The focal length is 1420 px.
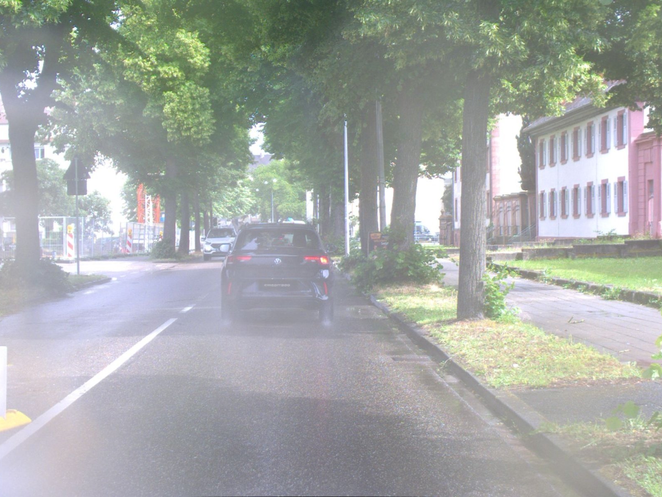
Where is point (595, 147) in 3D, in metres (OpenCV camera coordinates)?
(13.26, -5.04, 71.34)

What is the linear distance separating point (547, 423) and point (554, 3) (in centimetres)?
921

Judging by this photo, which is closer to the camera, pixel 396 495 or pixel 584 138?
pixel 396 495

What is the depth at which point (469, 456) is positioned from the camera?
30.6 feet

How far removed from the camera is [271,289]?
20902 millimetres

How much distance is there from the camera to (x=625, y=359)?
13761mm

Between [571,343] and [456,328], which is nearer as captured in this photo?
[571,343]

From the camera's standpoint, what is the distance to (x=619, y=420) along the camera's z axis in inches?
396

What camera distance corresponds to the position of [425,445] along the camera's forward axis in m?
9.75

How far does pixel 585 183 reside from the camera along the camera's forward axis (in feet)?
240

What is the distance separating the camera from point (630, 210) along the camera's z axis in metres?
63.7

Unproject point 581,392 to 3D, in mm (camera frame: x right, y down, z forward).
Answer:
(2078, 1191, 11830)

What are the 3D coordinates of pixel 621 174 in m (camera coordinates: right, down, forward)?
(13.30, -3.38, 65.15)

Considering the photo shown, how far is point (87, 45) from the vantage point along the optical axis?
107 feet

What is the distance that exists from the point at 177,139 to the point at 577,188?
22.0m

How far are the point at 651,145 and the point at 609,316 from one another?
138ft

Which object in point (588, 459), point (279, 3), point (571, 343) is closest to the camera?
point (588, 459)

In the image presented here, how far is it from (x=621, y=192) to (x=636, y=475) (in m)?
58.5

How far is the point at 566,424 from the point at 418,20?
33.2 ft

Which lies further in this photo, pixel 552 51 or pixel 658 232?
pixel 658 232

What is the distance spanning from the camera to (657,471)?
8.01 m

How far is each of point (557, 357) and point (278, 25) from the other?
84.3 ft

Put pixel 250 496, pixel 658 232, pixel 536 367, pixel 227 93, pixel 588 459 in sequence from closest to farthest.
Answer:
pixel 250 496, pixel 588 459, pixel 536 367, pixel 658 232, pixel 227 93
